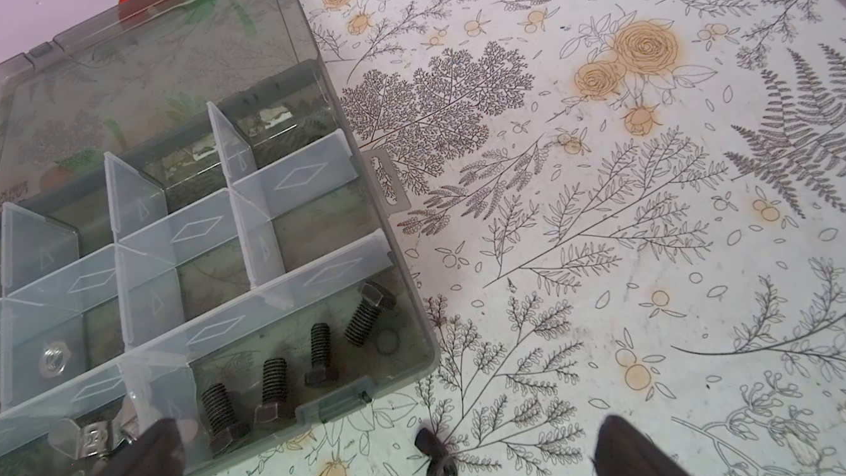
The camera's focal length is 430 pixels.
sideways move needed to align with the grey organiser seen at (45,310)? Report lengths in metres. 0.215 meters left
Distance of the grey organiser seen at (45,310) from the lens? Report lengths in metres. 0.270 meters
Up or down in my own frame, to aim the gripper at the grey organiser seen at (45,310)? down
